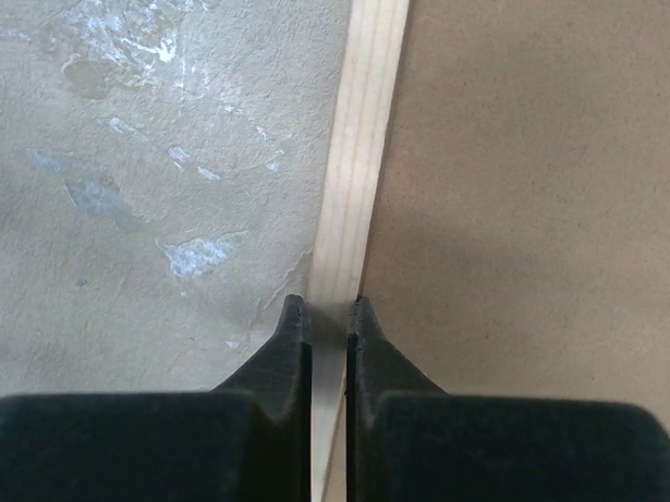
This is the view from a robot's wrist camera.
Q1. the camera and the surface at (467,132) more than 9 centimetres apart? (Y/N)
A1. Y.

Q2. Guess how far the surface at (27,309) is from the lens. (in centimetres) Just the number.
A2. 16.3

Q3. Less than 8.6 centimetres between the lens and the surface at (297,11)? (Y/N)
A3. N.

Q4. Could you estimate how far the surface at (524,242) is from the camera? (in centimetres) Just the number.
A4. 15.5

